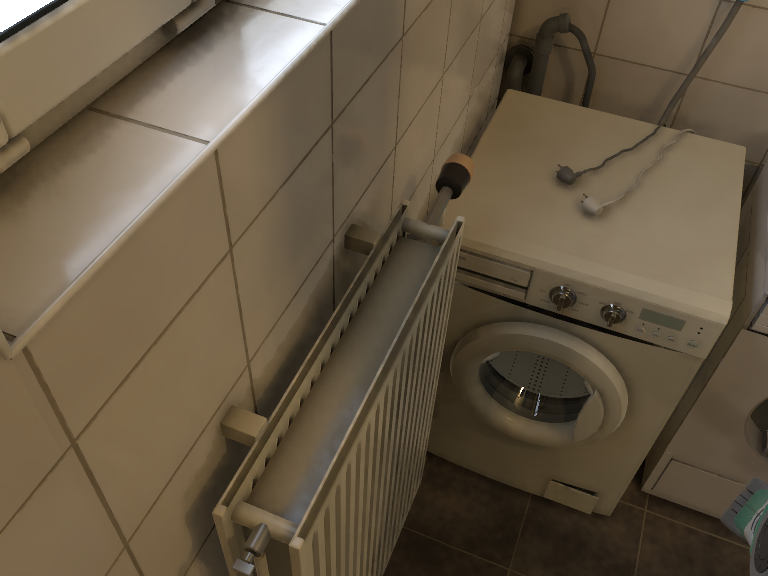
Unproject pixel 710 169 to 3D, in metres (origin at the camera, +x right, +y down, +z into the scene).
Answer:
(0.756, -0.275, 1.668)

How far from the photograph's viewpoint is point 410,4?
42.35 inches

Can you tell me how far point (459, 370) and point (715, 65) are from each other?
1.000 m

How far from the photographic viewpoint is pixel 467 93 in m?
1.669

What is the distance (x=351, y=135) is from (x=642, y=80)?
1198 mm

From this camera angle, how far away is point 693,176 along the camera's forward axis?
1.647 m

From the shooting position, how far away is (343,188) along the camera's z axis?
41.11 inches

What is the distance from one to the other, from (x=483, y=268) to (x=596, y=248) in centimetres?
23.2

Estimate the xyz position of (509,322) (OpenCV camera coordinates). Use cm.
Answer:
(27.5, 7.5, 157.5)

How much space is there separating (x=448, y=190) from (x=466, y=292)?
1.317 ft

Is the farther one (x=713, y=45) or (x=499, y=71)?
(x=499, y=71)

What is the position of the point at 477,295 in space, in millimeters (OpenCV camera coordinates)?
(204, 16, 1573)

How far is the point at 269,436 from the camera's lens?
902 mm

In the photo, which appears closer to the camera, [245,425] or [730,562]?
[245,425]

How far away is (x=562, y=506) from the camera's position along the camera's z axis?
201.1cm

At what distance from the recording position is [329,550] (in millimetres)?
949

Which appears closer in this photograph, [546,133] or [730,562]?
[546,133]

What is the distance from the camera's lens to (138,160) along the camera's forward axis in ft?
2.110

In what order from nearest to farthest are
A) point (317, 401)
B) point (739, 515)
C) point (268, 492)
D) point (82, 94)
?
point (82, 94) < point (268, 492) < point (317, 401) < point (739, 515)

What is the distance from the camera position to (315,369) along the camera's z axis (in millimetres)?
970

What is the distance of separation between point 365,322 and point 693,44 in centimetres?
126.1

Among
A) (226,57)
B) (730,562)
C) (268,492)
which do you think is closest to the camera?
(226,57)

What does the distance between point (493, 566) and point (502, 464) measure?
0.264m
